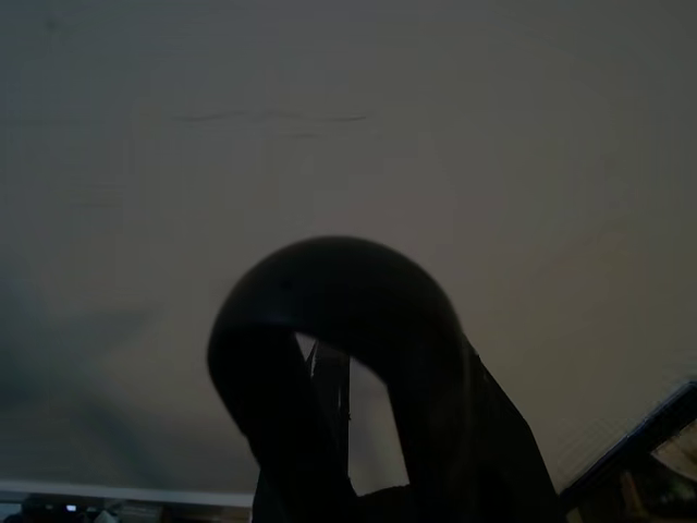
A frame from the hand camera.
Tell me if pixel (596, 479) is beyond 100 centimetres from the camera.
Nope.
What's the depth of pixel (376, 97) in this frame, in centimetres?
~19.4 centimetres.
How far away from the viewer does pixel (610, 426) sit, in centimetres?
~37.1 centimetres.
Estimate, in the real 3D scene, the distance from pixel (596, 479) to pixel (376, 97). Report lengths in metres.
~0.463 metres.
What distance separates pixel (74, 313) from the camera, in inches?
~11.9 inches.
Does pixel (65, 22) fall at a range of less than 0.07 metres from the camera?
Nope.
